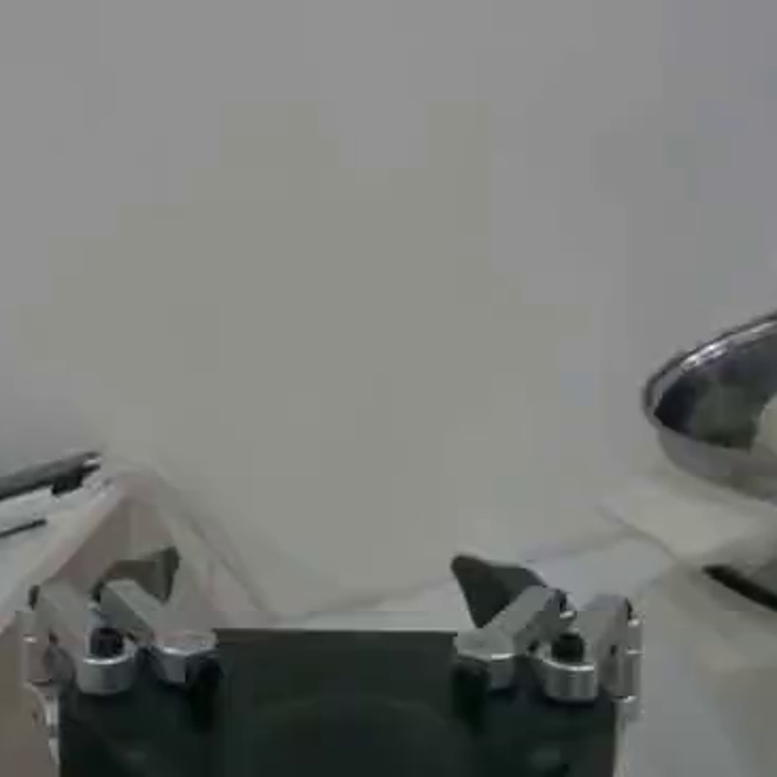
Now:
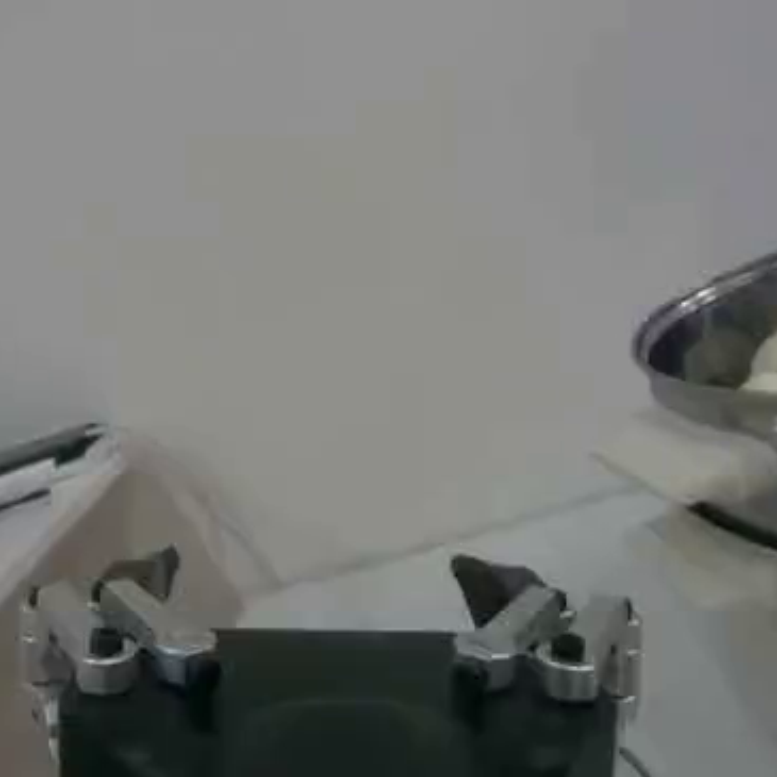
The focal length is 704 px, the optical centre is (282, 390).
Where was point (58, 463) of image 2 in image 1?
[55, 492]
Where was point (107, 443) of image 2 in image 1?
[104, 474]
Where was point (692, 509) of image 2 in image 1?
[706, 571]
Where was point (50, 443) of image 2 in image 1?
[47, 472]
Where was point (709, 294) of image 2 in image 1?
[718, 349]
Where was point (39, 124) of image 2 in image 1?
[51, 154]
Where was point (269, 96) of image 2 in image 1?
[280, 136]
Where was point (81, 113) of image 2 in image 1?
[94, 145]
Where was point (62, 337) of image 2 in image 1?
[64, 365]
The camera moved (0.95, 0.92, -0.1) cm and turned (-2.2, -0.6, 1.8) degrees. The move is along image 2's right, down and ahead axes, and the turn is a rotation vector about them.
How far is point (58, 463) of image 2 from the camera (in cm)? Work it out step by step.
Match in image 1: (55, 492)
Lens distortion: small
Corrected for the turn = (55, 492) rotated by (2.2, 0.6, -1.8) degrees = (67, 471)
Shift in x = 67 - 58 = 9 px, too small to triangulate
Estimated depth: about 69.1 cm
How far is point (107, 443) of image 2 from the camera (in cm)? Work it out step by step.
Match in image 1: (104, 474)
Lens distortion: small
Corrected for the turn = (104, 474) rotated by (2.2, 0.6, -1.8) degrees = (115, 452)
Shift in y = 452 - 443 = 9 px, too small to triangulate
Estimated depth: about 71.5 cm
